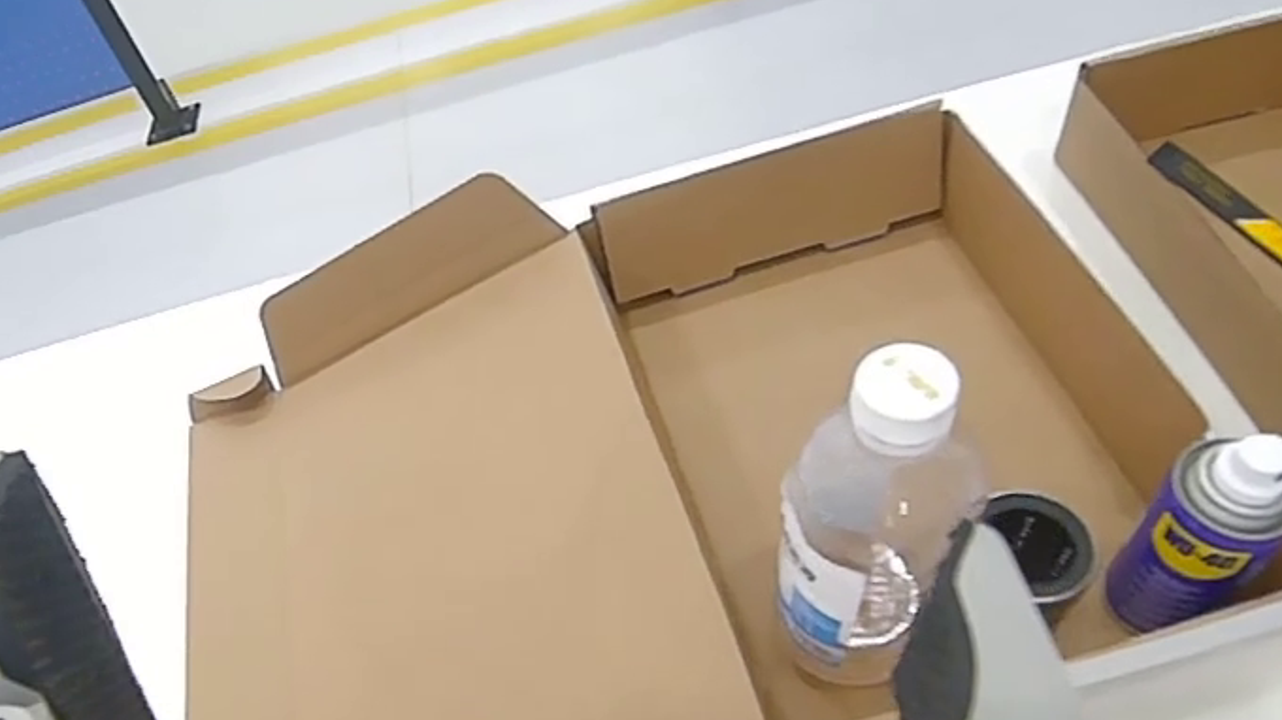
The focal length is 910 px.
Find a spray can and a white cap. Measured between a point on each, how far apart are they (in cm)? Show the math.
Spray can: pixel (1228, 502), depth ≈ 31.0 cm
White cap: pixel (902, 404), depth ≈ 26.7 cm
Gap across the image ≈ 14.0 cm
Depth gap = 31.0 − 26.7 = 4.3 cm
Distance = √(gap across the image² + depth gap²) = √(14.0² + 4.3²) = 14.6 cm
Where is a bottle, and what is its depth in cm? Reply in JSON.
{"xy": [875, 494], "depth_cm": 29.2}
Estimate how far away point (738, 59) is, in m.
2.023
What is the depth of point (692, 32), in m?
2.116
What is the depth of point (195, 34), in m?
2.235
